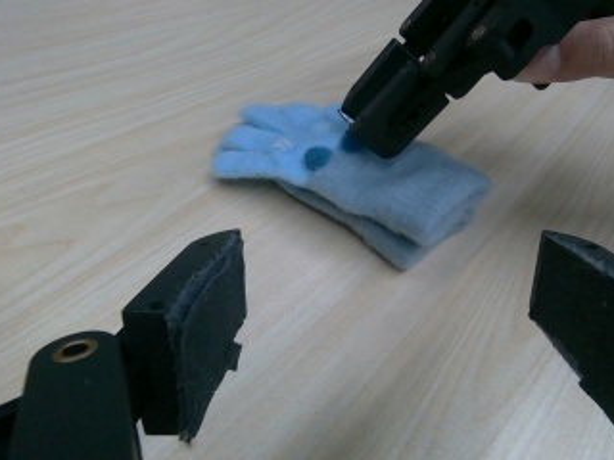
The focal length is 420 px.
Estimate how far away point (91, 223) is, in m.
0.181
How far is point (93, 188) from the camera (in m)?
0.195
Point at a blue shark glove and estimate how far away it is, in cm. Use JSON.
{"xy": [413, 194], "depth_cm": 18.6}
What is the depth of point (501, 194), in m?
0.239
